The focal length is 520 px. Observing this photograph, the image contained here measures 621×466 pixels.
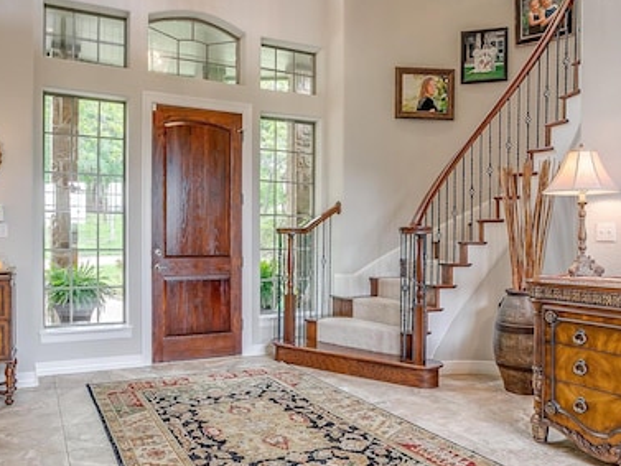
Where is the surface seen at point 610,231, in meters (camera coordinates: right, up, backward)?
(1.85, 0.01, -3.39)

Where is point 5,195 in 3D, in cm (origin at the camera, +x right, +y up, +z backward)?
(-237, 29, -384)

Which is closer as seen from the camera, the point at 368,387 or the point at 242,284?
the point at 368,387

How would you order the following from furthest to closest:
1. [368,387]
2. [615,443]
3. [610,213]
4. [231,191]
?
1. [231,191]
2. [368,387]
3. [610,213]
4. [615,443]

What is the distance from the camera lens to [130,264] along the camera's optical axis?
4.63 metres

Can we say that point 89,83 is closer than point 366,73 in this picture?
Yes

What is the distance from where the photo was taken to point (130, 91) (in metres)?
4.58

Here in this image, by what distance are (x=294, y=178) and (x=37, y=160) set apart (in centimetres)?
255

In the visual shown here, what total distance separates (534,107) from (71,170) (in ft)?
14.9

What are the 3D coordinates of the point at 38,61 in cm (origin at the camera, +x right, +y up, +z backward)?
(-230, 144, -420)

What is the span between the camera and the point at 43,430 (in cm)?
298

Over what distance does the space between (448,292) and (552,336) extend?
64.6 inches

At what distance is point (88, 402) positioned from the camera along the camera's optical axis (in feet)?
11.6

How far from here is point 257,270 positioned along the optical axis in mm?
5223

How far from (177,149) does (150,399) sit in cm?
233

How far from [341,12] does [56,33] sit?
9.25ft

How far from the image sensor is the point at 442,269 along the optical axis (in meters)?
4.70

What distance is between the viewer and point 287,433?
3054 millimetres

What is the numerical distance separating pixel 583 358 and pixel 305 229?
2713 millimetres

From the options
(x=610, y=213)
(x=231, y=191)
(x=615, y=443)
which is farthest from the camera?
(x=231, y=191)

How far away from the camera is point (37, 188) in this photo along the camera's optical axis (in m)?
4.25

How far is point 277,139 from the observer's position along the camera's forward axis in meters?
5.51

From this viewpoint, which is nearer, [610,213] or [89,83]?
[610,213]
